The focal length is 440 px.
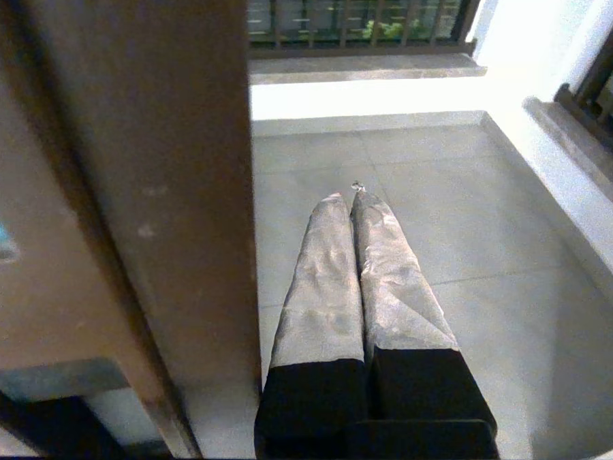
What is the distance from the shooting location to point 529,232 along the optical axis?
5.115 ft

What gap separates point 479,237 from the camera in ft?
5.019

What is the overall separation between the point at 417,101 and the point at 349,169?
45.4 cm

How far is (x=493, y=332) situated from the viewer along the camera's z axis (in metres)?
1.286

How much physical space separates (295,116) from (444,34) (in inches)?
27.65

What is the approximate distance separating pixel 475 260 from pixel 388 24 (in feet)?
3.183

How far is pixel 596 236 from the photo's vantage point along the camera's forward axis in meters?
1.419

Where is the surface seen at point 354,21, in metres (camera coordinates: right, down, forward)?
(0.183, -0.797, 1.689)

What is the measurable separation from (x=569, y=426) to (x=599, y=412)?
0.101 meters

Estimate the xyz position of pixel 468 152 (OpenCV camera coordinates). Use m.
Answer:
(0.672, -0.324, 1.835)

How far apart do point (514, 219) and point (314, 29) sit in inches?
40.43

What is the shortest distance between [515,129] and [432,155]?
13.43 inches

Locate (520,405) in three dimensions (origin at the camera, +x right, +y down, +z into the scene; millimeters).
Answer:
(559, 460, 1148)

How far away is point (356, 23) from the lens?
5.561ft

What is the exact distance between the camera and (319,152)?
176.7 cm

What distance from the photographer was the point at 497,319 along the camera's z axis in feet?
4.314

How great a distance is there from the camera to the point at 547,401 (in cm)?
115.9

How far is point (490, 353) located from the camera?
1.242 m

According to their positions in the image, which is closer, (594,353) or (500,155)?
(594,353)

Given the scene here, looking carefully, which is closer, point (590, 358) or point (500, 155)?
point (590, 358)
